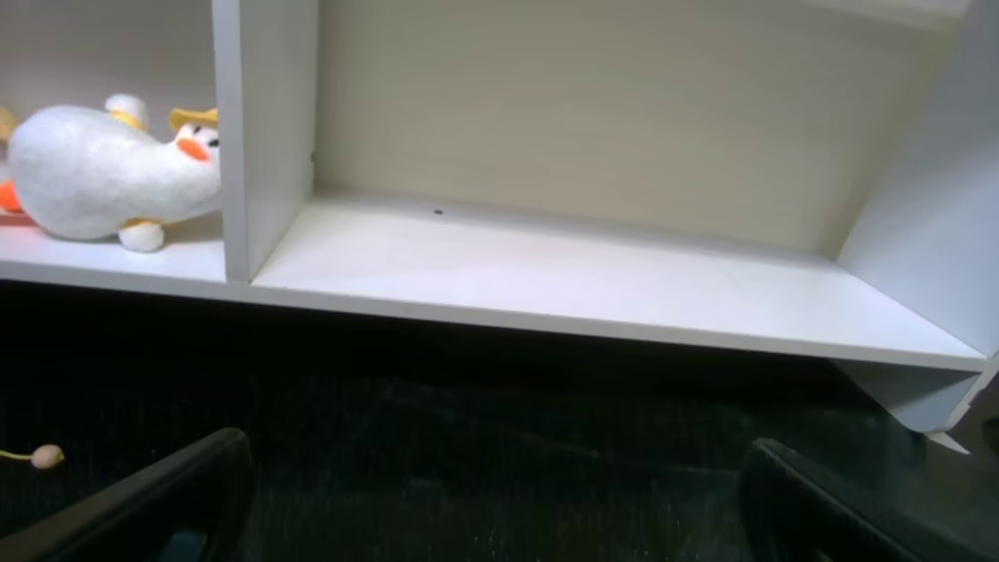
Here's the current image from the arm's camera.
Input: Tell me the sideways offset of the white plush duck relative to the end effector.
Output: 21.8 centimetres to the left
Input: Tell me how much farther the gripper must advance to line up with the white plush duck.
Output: 19.3 centimetres
